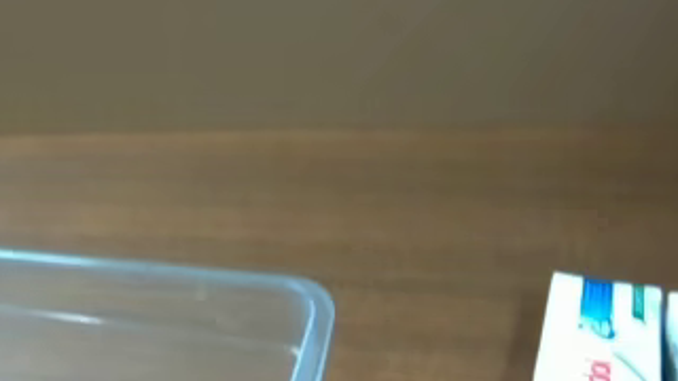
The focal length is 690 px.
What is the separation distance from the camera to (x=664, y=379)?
35.3 centimetres

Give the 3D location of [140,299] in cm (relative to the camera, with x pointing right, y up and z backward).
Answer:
(-8.5, -4.7, -28.6)

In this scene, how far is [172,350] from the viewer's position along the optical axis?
301 millimetres

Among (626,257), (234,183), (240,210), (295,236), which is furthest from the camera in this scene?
(234,183)

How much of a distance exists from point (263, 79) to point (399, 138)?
0.131 meters

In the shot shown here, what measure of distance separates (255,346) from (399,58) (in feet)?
1.211

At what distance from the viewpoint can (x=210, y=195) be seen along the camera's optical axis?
537 mm

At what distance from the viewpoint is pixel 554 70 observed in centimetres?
59.7

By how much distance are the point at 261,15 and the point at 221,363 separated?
1.151 ft

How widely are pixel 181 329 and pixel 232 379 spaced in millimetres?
80

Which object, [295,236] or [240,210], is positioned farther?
[240,210]

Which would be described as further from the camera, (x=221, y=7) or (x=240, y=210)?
(x=221, y=7)

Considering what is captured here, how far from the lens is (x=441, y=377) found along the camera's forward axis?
1.184 ft

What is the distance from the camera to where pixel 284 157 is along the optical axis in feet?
1.939

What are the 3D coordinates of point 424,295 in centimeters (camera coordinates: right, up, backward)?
(4.8, -6.2, -42.1)

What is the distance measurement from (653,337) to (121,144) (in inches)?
18.31

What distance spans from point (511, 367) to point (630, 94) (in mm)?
322

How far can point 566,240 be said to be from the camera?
467 millimetres

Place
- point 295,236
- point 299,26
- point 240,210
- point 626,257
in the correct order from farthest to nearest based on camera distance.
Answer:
point 299,26, point 240,210, point 295,236, point 626,257

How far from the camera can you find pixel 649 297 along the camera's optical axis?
0.375m

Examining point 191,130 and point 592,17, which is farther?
point 191,130

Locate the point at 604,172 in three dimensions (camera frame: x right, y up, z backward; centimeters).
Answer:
(18.9, 1.3, -54.3)

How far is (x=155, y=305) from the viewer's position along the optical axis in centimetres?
28.6
